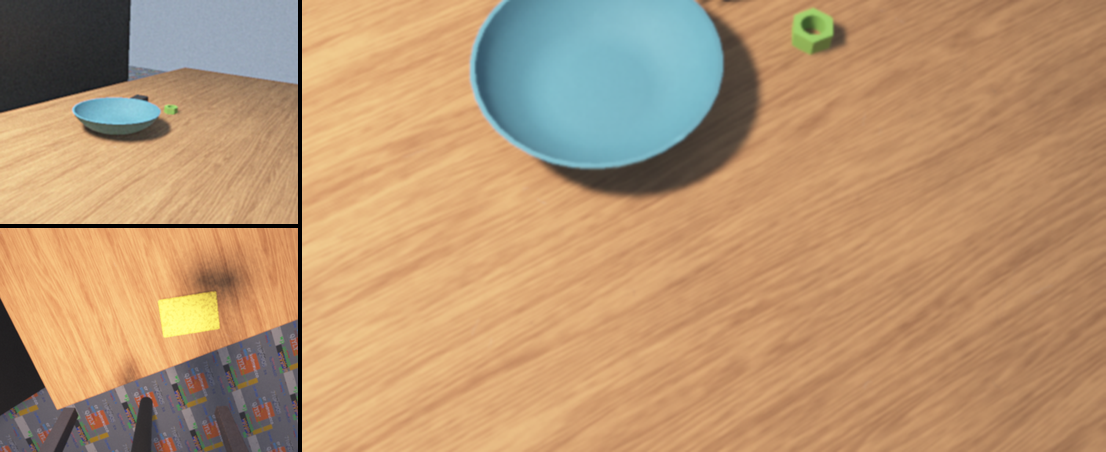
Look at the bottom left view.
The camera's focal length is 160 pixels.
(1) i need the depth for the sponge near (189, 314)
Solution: Somewhere near 23.7 cm.
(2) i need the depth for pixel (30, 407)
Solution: Somewhere near 117.1 cm.
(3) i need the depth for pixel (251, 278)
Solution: Somewhere near 25.0 cm.
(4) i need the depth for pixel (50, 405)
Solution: Somewhere near 116.3 cm.
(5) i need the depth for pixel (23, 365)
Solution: Somewhere near 61.9 cm.
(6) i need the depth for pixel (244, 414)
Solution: Somewhere near 111.2 cm.
